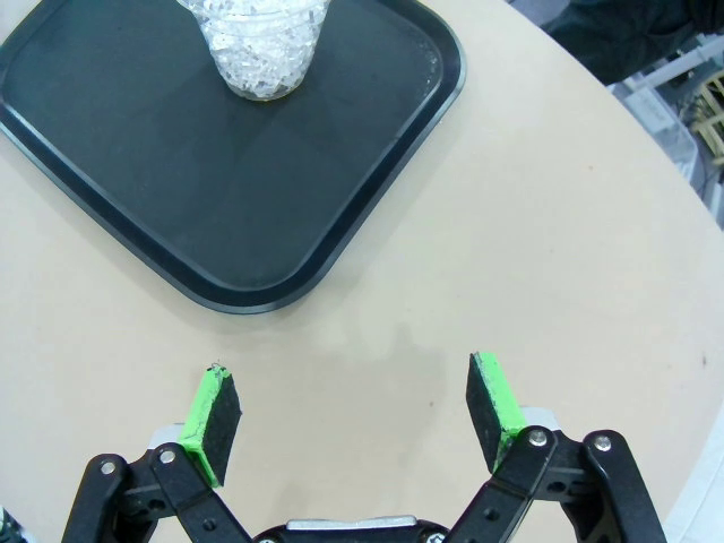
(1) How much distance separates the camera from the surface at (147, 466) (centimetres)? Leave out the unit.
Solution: 8.5
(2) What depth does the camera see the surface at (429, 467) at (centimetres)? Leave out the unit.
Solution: 24.3
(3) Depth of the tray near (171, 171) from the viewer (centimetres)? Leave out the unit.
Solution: 24.2
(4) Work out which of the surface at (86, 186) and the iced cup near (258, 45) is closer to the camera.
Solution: iced cup near (258, 45)
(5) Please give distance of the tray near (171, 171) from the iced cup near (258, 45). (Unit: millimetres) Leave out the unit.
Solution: 104
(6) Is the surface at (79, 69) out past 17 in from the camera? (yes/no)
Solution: No
